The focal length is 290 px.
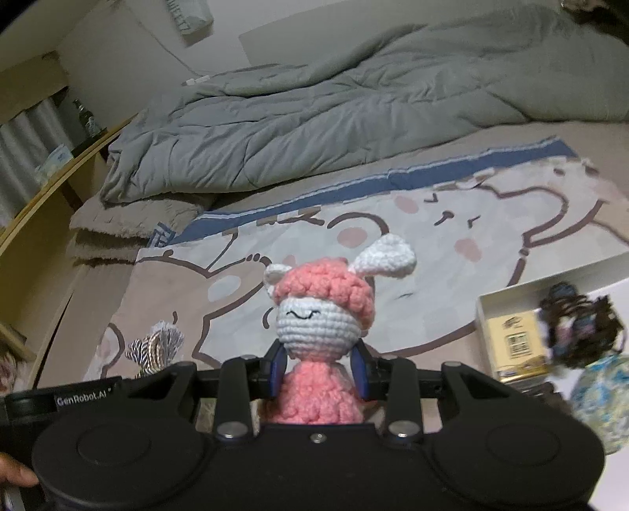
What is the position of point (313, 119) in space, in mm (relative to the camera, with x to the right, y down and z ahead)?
(-16, -360, 619)

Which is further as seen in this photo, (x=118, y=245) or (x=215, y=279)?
(x=118, y=245)

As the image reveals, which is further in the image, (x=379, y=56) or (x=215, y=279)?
(x=379, y=56)

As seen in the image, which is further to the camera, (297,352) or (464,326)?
(464,326)

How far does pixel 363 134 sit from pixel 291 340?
22.89 inches

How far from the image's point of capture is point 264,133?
619 mm

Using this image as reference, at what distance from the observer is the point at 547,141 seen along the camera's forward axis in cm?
43.2

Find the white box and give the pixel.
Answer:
(482, 311)

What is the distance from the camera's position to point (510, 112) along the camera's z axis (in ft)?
1.67

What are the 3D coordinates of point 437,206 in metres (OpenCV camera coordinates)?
(0.177, -0.102, 0.412)

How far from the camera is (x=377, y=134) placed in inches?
22.88

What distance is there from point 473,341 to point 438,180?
0.988 feet

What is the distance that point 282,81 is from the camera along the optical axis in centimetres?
75.3

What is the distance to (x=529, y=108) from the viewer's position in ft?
1.59

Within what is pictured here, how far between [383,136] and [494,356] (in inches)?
20.33

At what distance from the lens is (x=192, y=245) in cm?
53.6

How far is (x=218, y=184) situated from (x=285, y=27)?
2.325 ft

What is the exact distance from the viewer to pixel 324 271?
12.8 cm
